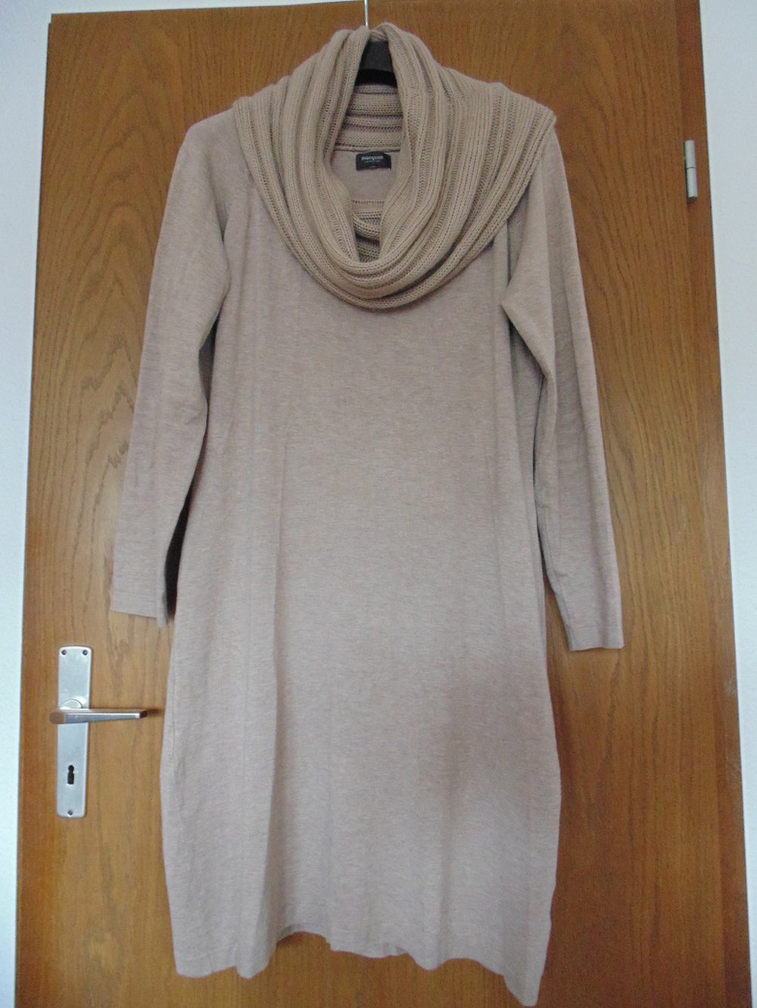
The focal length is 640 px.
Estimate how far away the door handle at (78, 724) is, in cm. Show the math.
Edge pixels: (88, 647), (65, 818)
True size ≈ 20.7 cm
Size in pixels = √((88 - 65)² + (818 - 647)²) = 173 px
Distance = focal length · true size / size in pixels = 640 · 20.7 / 173 = 76.6 cm
